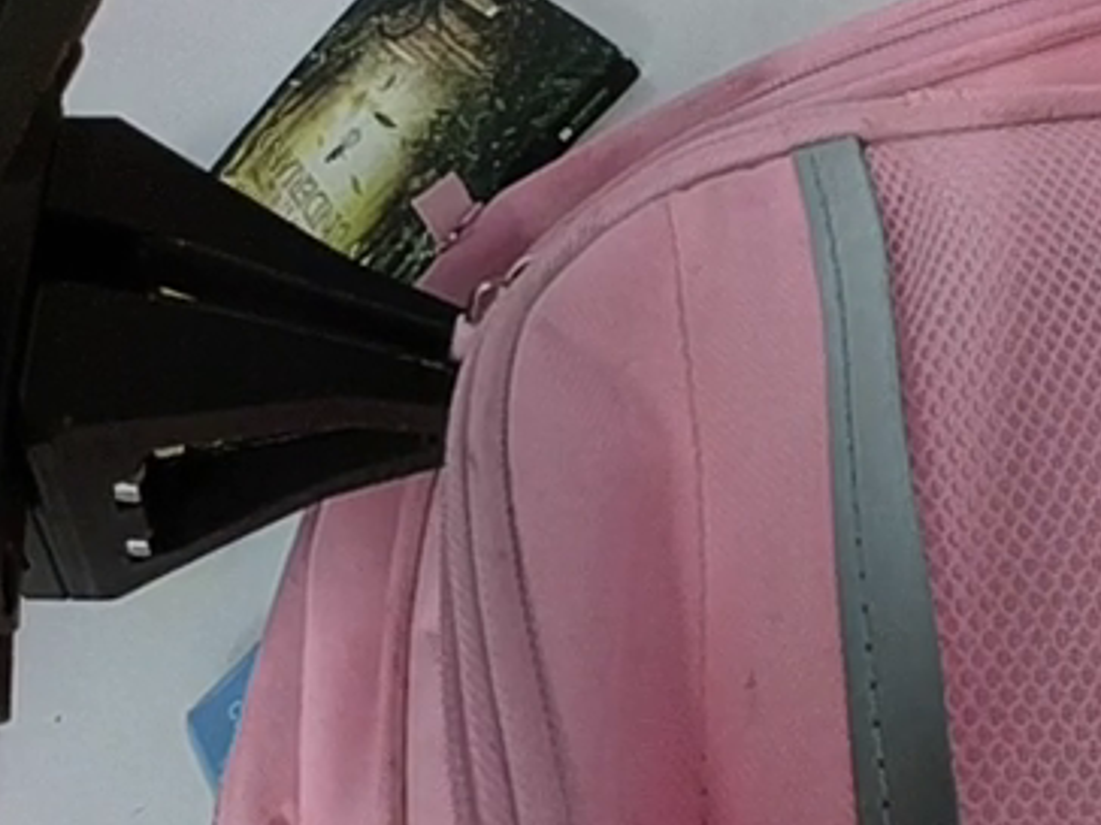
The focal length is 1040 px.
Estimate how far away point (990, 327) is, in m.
0.119
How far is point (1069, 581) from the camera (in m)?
0.108
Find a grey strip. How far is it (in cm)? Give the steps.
Pixel: (902, 738)
Endpoints: (848, 695), (942, 684)
Apparent span = sqrt((942 - 848)^2 + (695 - 684)^2) = 95 px
Real span: about 1.0 cm
Depth = focal length * real span / apparent span = 1040 * 1.0 / 95 = 10.9 cm
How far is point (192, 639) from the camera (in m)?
0.354
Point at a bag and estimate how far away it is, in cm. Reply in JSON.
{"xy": [975, 630], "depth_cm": 10.9}
